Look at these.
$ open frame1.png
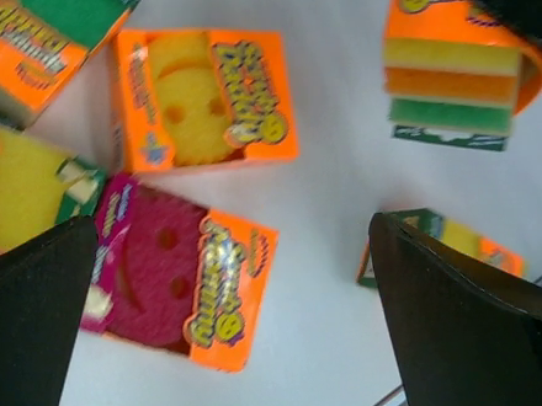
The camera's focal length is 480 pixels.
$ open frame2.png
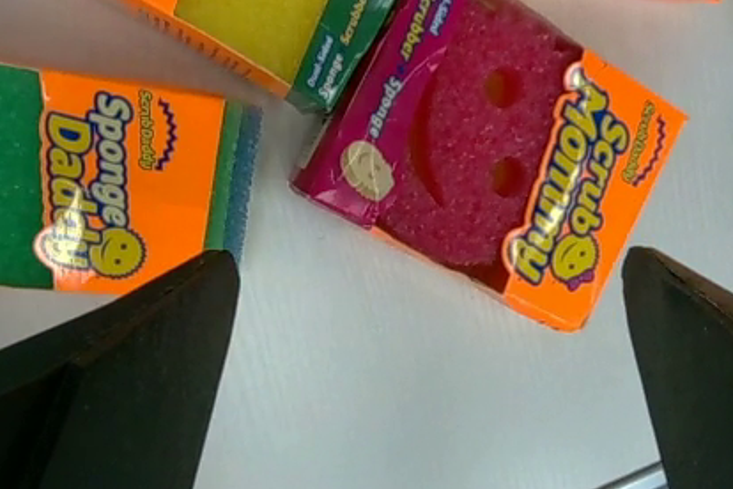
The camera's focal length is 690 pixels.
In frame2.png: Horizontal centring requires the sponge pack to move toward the left.
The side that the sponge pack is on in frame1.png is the left.
